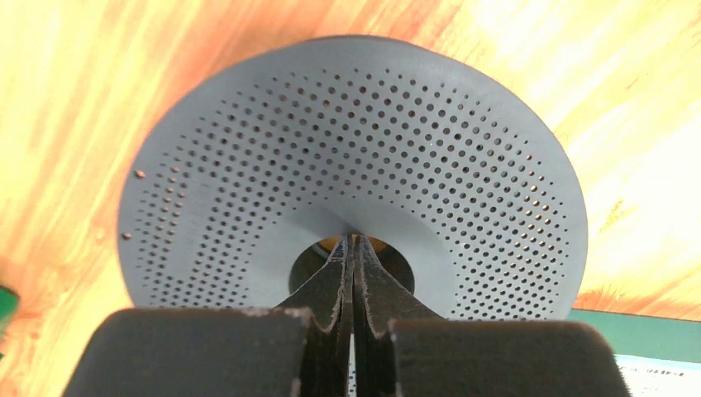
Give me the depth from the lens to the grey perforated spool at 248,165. 12.9 cm.
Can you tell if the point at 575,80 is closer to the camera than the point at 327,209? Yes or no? No.
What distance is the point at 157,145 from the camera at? 12.6 cm.
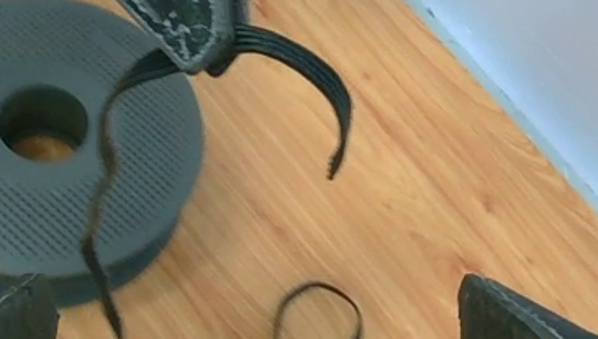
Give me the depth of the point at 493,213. 59.2 cm.
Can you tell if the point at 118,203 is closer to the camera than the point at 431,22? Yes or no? Yes.
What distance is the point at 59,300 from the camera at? 43.2 cm.
